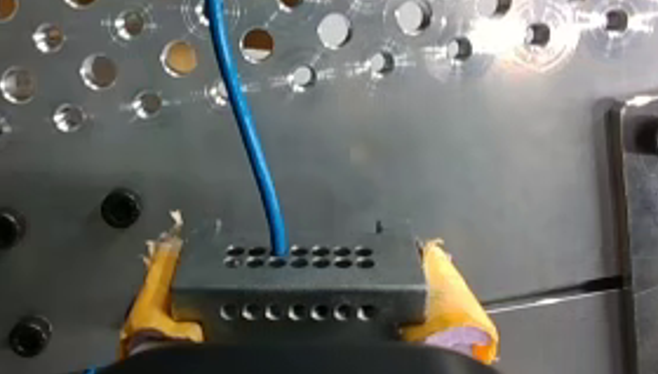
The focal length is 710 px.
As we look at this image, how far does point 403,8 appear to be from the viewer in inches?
7.02

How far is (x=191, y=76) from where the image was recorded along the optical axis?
0.176 meters

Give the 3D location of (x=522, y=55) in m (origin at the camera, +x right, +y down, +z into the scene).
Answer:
(0.050, -0.034, 0.184)

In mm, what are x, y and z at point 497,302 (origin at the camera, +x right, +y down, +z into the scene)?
(46, 32, 200)

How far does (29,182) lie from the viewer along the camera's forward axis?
178 millimetres

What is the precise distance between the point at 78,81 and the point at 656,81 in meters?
0.149

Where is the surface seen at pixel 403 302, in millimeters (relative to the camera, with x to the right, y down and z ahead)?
(13, 20, 127)

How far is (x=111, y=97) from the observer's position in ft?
0.575

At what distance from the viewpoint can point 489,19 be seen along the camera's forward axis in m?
0.181

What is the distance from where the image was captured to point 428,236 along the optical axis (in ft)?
0.632

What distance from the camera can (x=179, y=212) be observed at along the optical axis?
0.603 feet

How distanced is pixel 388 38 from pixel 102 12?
0.235 ft

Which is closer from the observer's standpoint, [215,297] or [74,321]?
[215,297]

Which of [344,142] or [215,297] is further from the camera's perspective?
[344,142]

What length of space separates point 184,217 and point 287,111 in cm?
3.9

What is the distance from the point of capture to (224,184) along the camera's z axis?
18.3 cm

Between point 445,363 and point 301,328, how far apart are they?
39mm

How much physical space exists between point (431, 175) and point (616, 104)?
51 millimetres

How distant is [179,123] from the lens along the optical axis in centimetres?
17.9

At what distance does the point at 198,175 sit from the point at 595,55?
4.21 inches

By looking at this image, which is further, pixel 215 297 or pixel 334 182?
pixel 334 182
